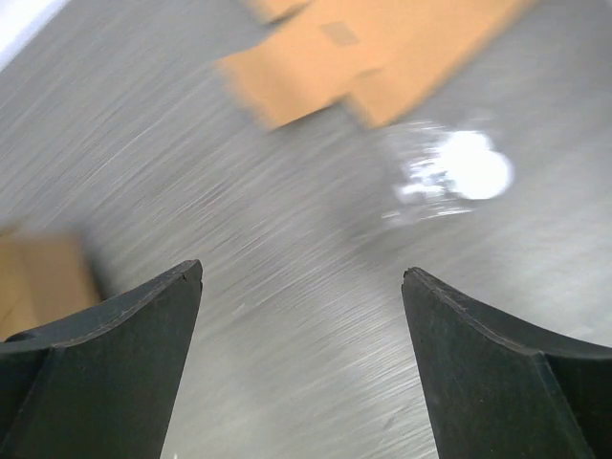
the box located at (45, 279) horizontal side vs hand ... left
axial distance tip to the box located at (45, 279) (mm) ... 102
